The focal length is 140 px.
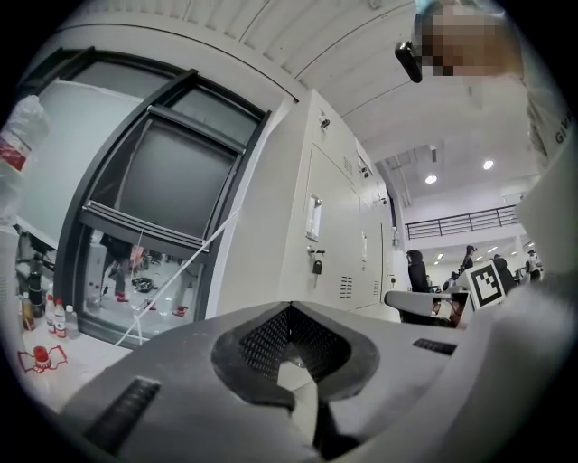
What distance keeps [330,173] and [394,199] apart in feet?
22.11

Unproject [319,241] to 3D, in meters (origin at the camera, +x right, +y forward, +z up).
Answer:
(0.068, 0.308, -0.023)

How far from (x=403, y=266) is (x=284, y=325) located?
1069 millimetres

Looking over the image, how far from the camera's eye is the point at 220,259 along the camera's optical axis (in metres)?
0.67

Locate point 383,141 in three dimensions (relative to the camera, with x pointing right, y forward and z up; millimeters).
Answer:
(1230, 1387, 1188)

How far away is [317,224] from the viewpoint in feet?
1.02

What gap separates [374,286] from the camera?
51.3 centimetres

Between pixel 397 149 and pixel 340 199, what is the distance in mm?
1809

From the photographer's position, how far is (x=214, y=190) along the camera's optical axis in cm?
91.4

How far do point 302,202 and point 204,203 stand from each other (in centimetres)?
86.0

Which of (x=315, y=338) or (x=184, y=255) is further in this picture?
(x=184, y=255)

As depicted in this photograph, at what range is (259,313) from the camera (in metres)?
0.08

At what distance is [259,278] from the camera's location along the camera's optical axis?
287mm

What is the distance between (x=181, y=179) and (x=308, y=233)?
1.00 metres

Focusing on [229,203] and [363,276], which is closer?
[363,276]

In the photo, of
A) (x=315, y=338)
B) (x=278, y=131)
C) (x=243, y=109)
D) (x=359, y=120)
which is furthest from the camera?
(x=359, y=120)

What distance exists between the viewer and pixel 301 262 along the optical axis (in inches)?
10.43

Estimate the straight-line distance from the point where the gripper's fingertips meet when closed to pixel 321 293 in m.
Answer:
0.21

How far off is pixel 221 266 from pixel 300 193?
1.780ft

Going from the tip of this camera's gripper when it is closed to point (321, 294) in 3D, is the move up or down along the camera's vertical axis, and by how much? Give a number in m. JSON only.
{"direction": "down", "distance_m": 0.089}

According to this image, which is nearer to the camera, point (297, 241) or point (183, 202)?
point (297, 241)

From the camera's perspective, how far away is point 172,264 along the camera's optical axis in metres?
0.75

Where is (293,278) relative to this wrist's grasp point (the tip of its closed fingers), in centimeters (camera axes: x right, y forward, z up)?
(-0.2, 13.7, -3.5)

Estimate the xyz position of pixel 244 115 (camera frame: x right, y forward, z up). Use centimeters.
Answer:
(-50.2, 119.8, 129.4)

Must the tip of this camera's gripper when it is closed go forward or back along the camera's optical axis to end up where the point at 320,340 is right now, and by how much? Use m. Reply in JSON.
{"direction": "back", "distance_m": 0.041}

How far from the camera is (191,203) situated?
2.652 ft

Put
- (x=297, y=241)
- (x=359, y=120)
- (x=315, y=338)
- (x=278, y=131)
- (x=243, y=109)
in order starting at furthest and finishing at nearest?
(x=359, y=120) > (x=243, y=109) > (x=278, y=131) > (x=297, y=241) > (x=315, y=338)
